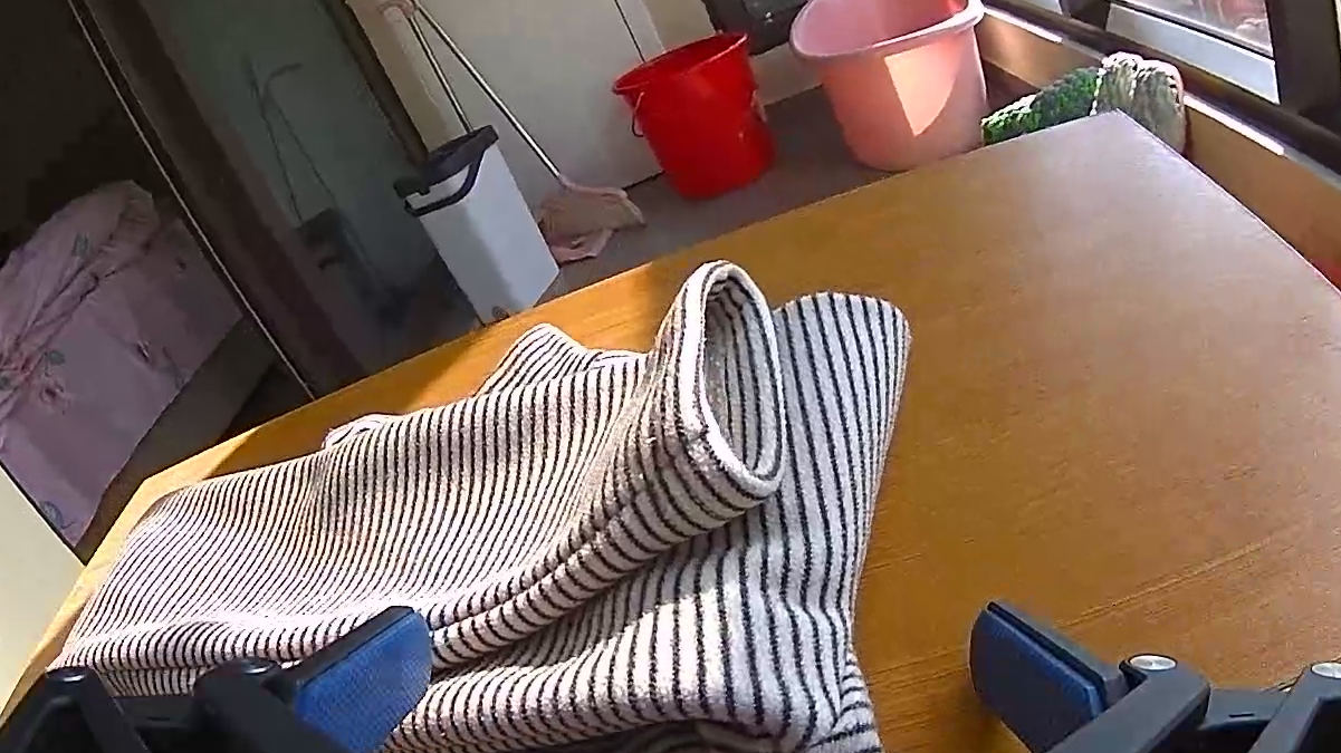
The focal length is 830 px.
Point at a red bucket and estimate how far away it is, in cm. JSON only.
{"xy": [697, 110], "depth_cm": 181.3}
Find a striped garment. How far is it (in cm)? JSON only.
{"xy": [629, 544], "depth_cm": 16.3}
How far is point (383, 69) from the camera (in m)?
2.00
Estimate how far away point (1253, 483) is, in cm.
15.2
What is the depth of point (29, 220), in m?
1.35
